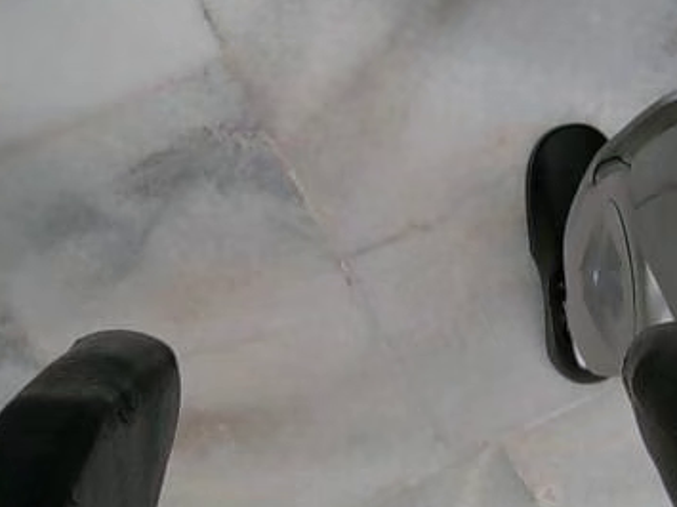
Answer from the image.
### Checking: how far is the spot at (98, 71) from my camera right now?
Approx. 63.4 centimetres.

### From where this photo was taken, how far away is the spot at (477, 359)?
Approx. 60.8 centimetres.

### What's the distance from my viewpoint to the spot at (426, 424)?
Approx. 62.0 centimetres.

